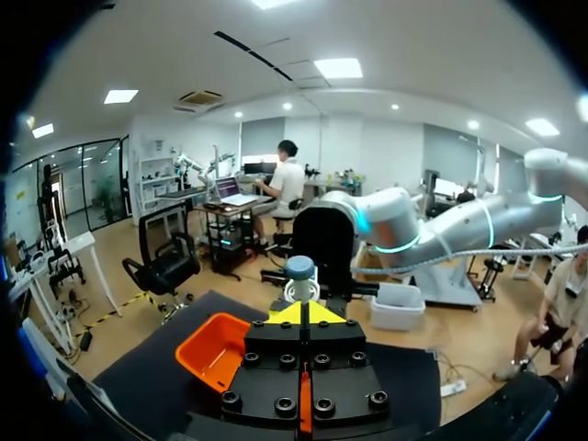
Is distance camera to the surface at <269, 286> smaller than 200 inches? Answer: Yes
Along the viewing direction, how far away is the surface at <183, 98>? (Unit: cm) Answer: 258.7 centimetres
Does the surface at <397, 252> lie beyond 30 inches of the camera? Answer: No
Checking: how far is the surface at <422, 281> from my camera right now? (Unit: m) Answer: 1.743 metres
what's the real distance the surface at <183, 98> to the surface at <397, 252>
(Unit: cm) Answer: 422.5 centimetres
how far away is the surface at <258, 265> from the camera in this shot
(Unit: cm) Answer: 223.2 centimetres
